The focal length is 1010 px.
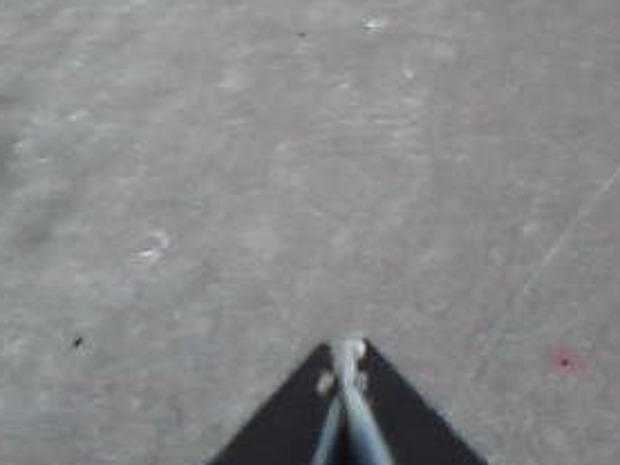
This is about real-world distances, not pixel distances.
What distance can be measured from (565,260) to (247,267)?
111 mm

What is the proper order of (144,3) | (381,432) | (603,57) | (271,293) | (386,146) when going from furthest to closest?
(144,3)
(603,57)
(386,146)
(271,293)
(381,432)

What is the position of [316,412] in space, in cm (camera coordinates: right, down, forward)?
(0.1, 1.9, 10.7)

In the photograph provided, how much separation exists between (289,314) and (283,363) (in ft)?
0.077

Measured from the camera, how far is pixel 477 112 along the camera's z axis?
42.7 centimetres

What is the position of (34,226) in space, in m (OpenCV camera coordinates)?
(-0.109, -0.002, 0.403)

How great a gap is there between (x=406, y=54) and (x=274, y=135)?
89 millimetres

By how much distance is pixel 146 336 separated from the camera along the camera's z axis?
1.112 feet

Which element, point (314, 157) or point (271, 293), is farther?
point (314, 157)

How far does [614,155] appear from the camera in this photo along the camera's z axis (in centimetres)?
38.4

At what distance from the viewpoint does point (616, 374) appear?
0.293 meters

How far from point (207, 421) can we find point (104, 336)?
0.059 m

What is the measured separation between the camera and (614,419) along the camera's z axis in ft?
0.919

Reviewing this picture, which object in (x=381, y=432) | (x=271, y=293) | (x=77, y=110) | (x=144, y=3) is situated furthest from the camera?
(x=144, y=3)

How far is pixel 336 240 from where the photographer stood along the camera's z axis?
1.206ft

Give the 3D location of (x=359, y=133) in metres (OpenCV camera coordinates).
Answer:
(0.021, -0.043, 0.427)

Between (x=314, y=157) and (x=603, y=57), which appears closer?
(x=314, y=157)

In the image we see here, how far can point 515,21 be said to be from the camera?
0.495 m

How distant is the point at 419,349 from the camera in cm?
31.5

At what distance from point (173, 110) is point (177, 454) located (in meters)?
0.213

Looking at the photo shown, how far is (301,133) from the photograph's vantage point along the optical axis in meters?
0.434

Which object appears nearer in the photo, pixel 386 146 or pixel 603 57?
pixel 386 146

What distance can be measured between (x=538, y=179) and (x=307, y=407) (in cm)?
28.8
